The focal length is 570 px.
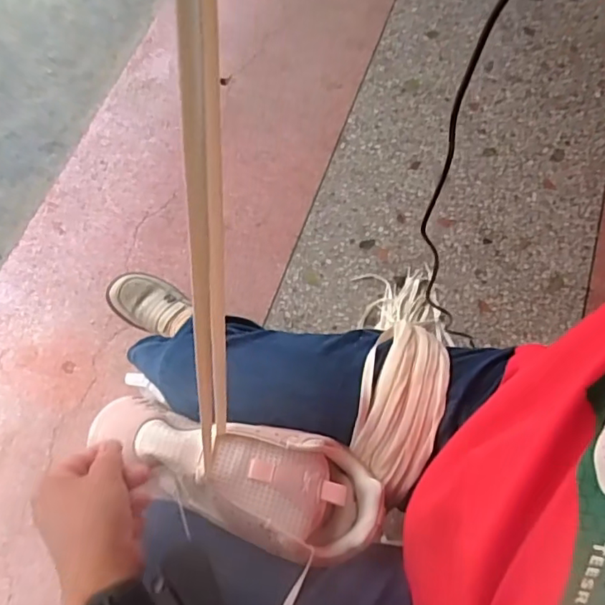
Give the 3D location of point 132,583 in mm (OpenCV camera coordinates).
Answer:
(-95, 157, 318)

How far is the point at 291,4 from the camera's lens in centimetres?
138.0

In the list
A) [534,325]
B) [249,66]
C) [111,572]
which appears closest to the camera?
[111,572]

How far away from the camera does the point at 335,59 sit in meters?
1.30

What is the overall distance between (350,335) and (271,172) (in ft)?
2.33

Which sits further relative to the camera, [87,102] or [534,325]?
[87,102]

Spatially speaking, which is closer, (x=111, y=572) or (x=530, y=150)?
(x=111, y=572)

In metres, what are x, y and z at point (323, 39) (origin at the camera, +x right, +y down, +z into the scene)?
(0.050, -0.618, 1.335)

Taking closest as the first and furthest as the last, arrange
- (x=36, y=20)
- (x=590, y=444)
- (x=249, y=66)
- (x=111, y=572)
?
1. (x=590, y=444)
2. (x=111, y=572)
3. (x=249, y=66)
4. (x=36, y=20)

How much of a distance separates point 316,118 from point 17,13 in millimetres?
928

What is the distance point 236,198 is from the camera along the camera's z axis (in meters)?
1.13

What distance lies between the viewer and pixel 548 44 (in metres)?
1.38

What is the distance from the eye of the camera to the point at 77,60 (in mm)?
1386

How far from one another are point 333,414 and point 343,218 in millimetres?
676

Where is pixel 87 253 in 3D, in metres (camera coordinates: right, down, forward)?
(-0.414, -0.095, 1.094)

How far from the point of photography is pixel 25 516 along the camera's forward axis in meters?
0.88

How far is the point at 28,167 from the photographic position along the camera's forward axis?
121.8cm

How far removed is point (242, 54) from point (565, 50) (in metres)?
0.79

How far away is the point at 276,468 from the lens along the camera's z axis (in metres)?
0.46

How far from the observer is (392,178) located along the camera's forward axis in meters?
1.16

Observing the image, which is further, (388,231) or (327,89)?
(327,89)

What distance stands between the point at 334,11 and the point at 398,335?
1139 mm

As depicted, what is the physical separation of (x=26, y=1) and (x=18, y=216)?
2.498 ft
